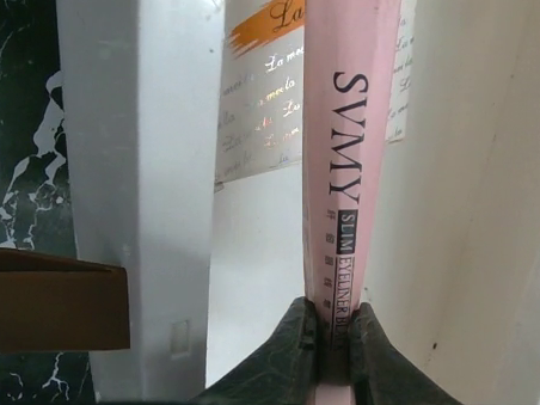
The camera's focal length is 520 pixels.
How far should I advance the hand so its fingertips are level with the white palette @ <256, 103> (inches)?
1.7 in or so.
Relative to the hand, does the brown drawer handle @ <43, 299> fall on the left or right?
The answer is left.
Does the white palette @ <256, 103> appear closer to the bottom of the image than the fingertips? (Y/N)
N.
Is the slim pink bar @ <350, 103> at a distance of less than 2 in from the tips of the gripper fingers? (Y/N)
N
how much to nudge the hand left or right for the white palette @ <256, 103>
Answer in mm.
About 22 mm to the left.
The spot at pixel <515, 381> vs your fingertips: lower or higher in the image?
The spot at pixel <515, 381> is lower in the image.
